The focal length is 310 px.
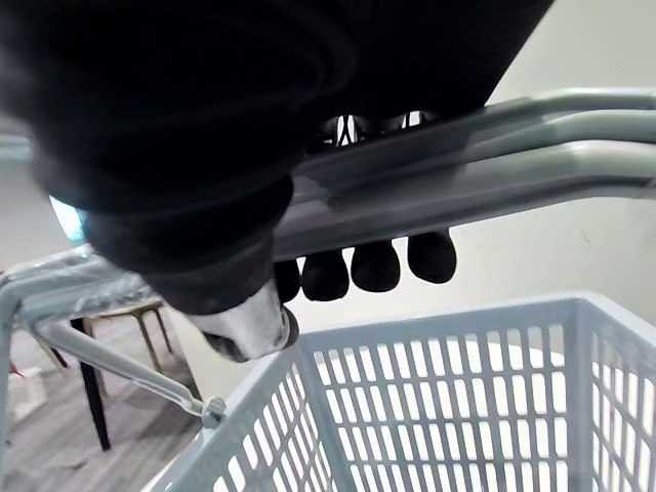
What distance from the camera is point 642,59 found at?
44.4 cm

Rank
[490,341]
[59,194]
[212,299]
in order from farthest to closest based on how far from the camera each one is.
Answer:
[490,341] > [212,299] > [59,194]

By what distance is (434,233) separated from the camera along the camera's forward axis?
10.8cm

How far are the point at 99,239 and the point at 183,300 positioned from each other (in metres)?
0.020

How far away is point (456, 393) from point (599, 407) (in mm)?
92

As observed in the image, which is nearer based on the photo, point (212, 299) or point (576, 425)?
point (212, 299)

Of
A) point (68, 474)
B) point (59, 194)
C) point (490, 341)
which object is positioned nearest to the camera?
point (59, 194)

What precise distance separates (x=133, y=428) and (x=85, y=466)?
23.8cm

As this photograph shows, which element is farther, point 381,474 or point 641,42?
point 641,42

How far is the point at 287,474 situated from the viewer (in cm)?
24.4

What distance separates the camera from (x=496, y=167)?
0.075 m

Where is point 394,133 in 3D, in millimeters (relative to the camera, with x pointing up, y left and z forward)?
(30, -18, 75)

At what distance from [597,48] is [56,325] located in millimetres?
701

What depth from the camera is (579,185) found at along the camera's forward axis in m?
0.078

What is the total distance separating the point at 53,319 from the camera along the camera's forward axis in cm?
12.1

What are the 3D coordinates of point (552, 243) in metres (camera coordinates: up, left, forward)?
(0.023, -0.385, 0.514)

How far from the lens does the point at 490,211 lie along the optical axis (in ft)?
0.273

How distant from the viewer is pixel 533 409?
24.0 cm

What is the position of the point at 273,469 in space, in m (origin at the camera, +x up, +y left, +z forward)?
(-0.149, 0.033, 0.218)

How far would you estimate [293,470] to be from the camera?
0.776 feet

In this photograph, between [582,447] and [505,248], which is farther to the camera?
[505,248]

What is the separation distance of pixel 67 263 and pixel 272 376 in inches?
6.53

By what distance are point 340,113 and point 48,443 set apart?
7.294 feet
